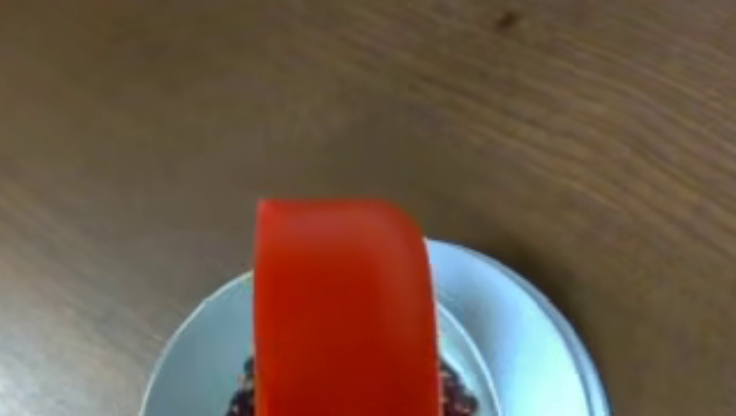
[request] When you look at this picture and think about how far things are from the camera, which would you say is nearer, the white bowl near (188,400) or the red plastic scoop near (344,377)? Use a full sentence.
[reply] In the comparison between the white bowl near (188,400) and the red plastic scoop near (344,377), the closer to the camera is the red plastic scoop.
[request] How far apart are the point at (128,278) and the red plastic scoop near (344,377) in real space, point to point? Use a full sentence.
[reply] A string stretched from the point at (128,278) to the red plastic scoop near (344,377) would measure 27.8 cm.
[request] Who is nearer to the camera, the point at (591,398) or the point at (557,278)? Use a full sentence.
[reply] Measured from the camera, the closer of the point at (591,398) and the point at (557,278) is the point at (591,398).
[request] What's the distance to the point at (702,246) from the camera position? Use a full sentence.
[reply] Along the camera's viewing axis, the point at (702,246) is 28.5 cm out.
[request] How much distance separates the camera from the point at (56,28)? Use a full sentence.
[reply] The point at (56,28) lies at roughly 43.5 cm from the camera.
